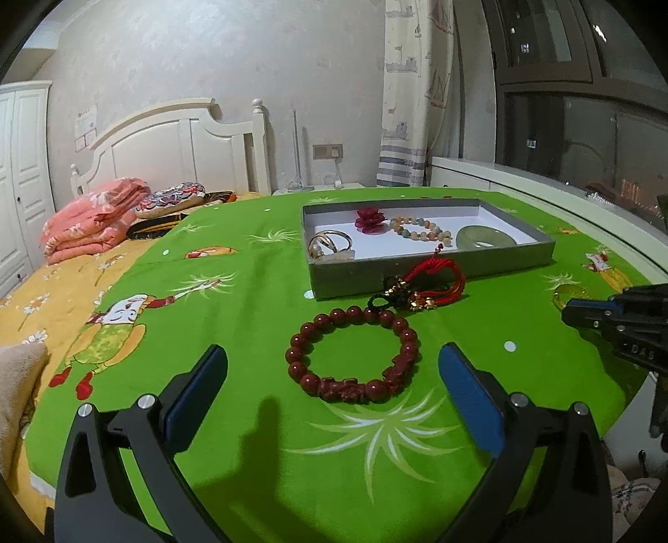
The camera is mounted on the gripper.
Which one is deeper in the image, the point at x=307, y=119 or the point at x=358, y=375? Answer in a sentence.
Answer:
The point at x=307, y=119 is deeper.
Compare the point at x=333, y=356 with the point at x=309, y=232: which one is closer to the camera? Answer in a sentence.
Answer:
The point at x=333, y=356 is the nearer one.
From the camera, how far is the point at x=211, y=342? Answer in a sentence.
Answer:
It's 167 millimetres away.
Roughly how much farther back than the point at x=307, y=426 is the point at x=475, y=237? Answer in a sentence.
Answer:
The gap is 168 millimetres.
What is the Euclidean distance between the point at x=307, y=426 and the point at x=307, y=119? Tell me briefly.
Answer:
Around 1522 millimetres.
